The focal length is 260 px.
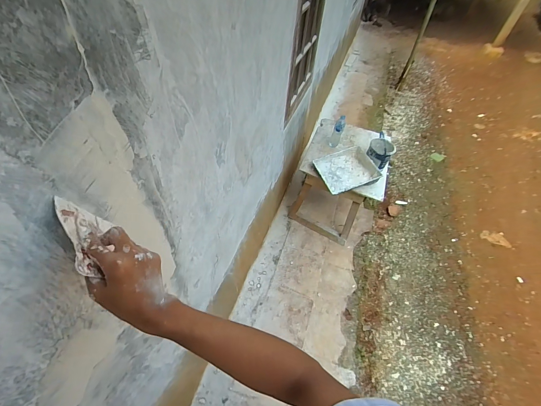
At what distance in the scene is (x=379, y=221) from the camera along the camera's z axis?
2349 mm

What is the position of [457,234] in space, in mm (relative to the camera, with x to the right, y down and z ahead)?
(1668, 281, 2359)

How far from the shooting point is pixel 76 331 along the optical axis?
434 mm

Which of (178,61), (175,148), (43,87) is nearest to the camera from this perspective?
(43,87)

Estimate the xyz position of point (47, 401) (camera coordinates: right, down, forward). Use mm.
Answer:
(-353, 315, 419)

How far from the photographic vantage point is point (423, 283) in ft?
6.494

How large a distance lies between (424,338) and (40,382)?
198.0cm

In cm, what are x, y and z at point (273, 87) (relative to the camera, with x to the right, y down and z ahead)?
(1.3, -47.1, 107.8)

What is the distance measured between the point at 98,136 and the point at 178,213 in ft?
1.000

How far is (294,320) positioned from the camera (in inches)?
62.40

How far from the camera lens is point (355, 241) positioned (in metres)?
2.002

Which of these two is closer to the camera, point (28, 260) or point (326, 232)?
point (28, 260)

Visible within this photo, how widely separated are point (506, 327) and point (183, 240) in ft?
7.509

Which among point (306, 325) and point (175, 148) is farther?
point (306, 325)

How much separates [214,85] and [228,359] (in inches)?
22.35

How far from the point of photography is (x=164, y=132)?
50.0 centimetres

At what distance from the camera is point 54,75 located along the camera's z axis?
29.1cm

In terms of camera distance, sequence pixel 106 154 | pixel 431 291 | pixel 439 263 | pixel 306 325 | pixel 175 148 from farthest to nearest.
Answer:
pixel 439 263, pixel 431 291, pixel 306 325, pixel 175 148, pixel 106 154

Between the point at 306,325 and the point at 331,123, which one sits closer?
the point at 306,325

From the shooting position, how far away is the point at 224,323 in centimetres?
38.0

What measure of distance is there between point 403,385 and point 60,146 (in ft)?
6.397

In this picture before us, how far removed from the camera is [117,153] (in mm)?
406

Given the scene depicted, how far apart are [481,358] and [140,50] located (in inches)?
93.28
